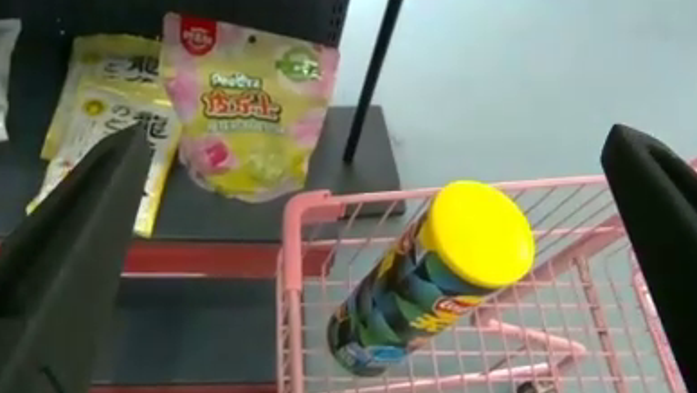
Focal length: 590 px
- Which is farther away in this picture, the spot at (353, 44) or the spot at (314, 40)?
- Checking the spot at (353, 44) against the spot at (314, 40), the farther from the camera turns out to be the spot at (353, 44).
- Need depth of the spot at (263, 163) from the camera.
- The spot at (263, 163) appears at a camera distance of 0.62 metres.
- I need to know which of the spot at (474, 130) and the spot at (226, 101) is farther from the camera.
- Given the spot at (474, 130) and the spot at (226, 101), the farther one from the lens is the spot at (474, 130).
